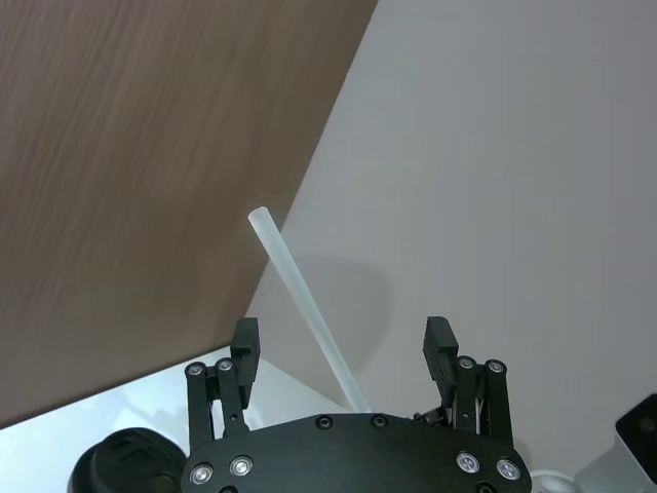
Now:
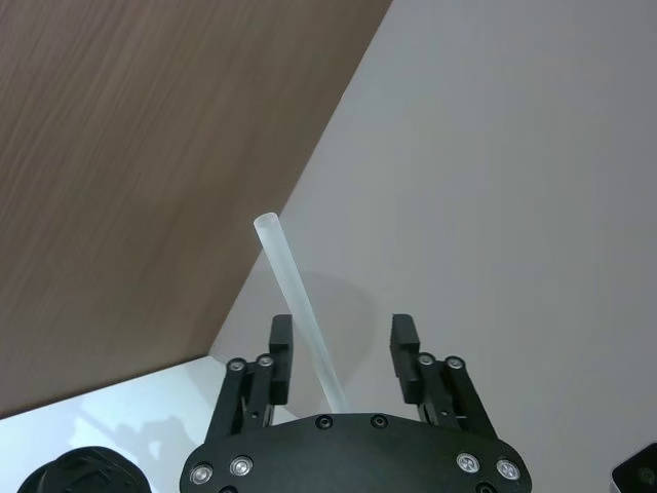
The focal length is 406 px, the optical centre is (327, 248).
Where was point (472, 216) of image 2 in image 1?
[479, 190]
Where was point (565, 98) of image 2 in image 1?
[565, 64]
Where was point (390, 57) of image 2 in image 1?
[387, 38]
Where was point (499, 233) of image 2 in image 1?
[506, 205]
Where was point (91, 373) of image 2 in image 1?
[125, 366]
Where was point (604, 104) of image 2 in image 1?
[605, 67]
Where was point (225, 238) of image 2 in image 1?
[239, 231]
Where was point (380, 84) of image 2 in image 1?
[378, 67]
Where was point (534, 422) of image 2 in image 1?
[552, 388]
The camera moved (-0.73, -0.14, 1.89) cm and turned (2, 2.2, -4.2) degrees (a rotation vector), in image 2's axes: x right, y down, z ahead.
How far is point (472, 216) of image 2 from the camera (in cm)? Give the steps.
Same point in image 1: (479, 190)
Lens distortion: small
Without the rotation = (479, 190) rotated by (-2, -2.2, 4.2) degrees = (464, 216)
Disparity in x = 464 − 472 = -8 px, too small to triangulate
Depth by eye ≈ 66.0 cm
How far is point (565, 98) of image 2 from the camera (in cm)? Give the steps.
Same point in image 1: (565, 64)
Lens distortion: small
Without the rotation = (565, 64) rotated by (-2, -2.2, 4.2) degrees = (553, 101)
Disparity in x = 553 − 565 = -12 px
Pixels from centre = 553 − 327 = 226 px
Depth = (focal length × move right − pixels from centre × move ahead) ÷ disparity = (406 × (-0.73) − 226 × 1.89) ÷ (-12) = (-296.38 − 427.14) ÷ (-12) = -723.52 ÷ (-12) = 60.3 cm
